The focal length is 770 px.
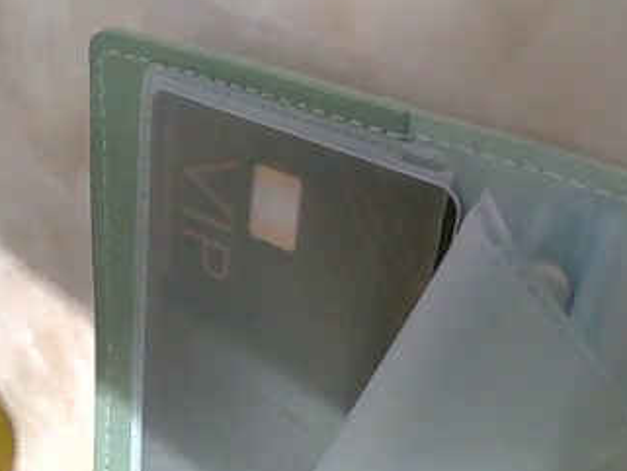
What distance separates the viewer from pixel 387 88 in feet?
0.340

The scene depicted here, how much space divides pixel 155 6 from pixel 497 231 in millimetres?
75

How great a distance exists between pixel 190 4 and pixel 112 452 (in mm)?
87

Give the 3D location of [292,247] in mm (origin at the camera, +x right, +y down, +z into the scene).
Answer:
(-3, 2, 109)

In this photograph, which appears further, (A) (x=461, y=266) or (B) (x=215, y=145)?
(B) (x=215, y=145)

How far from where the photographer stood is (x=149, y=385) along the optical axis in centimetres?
13.9

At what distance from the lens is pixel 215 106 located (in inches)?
4.42

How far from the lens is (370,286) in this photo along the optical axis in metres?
0.102

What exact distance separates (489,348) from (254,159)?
0.139ft

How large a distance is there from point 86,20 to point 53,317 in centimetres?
6.7

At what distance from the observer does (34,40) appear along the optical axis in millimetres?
158

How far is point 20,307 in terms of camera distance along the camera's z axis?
0.184m

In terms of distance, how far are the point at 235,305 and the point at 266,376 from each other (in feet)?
0.039

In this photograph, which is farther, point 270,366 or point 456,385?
point 270,366

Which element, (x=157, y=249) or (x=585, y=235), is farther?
(x=157, y=249)

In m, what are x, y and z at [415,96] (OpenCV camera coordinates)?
(0.014, -0.018, 0.101)

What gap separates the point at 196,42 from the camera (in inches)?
4.98

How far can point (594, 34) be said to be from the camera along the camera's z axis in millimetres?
84

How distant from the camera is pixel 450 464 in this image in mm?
97

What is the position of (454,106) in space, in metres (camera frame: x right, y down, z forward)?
(0.018, -0.016, 0.097)

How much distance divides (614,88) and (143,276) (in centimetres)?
8.3
